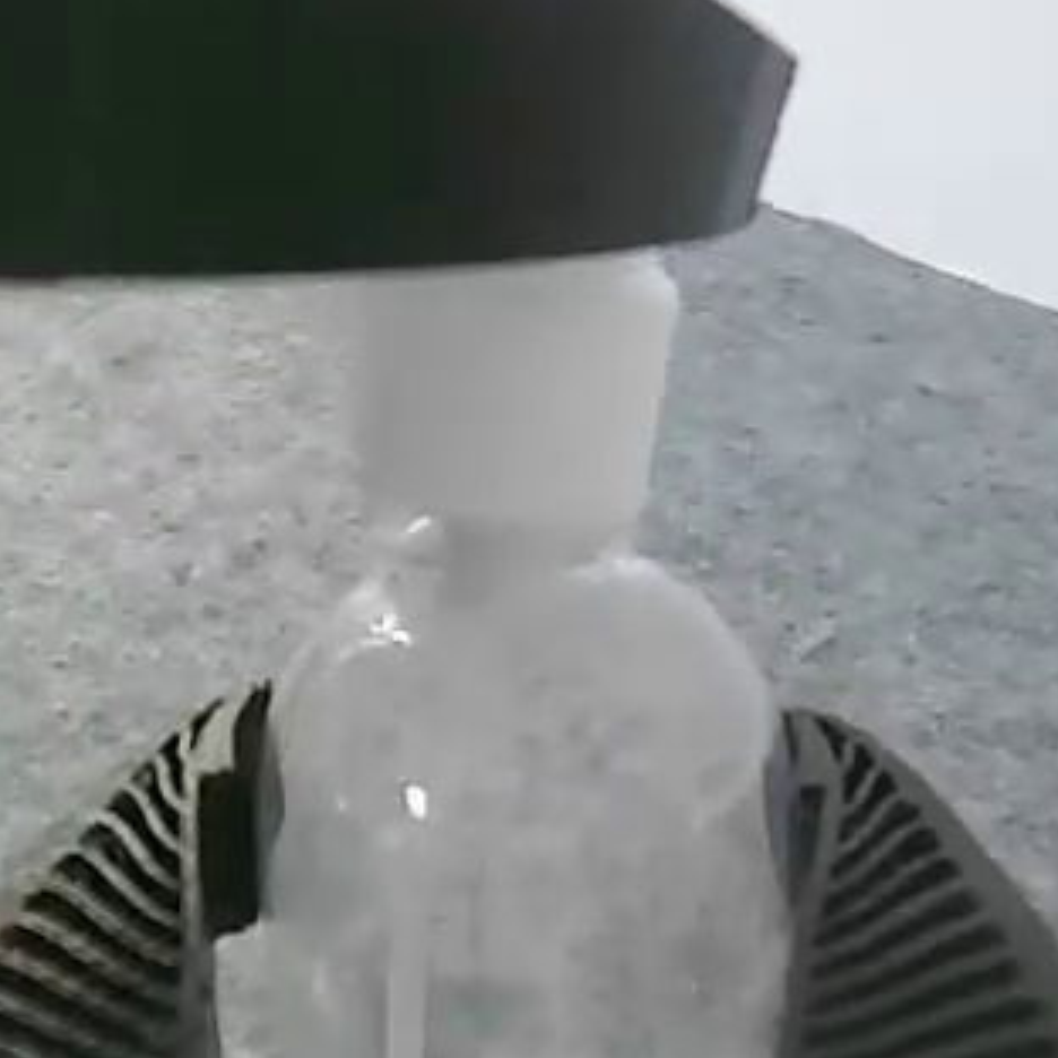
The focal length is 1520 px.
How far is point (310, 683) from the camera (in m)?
0.122
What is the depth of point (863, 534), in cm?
42.3
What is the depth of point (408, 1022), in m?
0.120
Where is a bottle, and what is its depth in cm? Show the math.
Position in the image: (530, 924)
Opposite edges: (276, 746), (774, 746)
Size in pixels = 774 - 276 = 498 px
True size ≈ 4.0 cm
Distance = focal length · true size / size in pixels = 1520 · 4.0 / 498 = 12.2 cm
